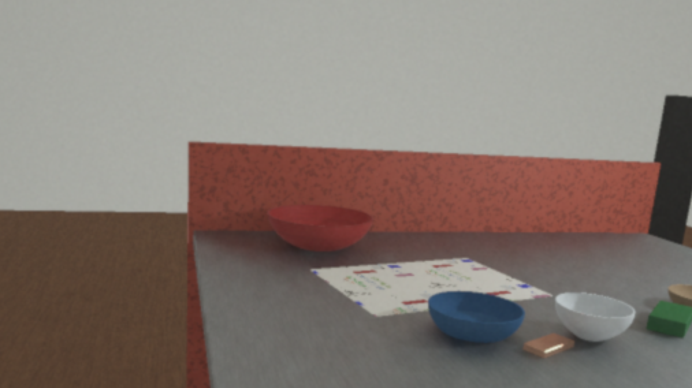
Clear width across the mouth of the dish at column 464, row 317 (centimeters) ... 11.1 centimetres
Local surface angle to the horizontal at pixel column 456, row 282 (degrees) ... 0°
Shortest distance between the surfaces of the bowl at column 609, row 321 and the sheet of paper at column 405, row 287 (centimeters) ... 9.6 centimetres
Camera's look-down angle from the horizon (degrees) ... 9°
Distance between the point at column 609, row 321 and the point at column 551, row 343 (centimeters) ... 7.1 centimetres
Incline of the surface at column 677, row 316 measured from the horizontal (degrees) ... 2°
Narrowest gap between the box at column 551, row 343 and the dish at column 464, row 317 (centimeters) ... 2.0 centimetres
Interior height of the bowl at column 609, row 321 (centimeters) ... 3.5 centimetres
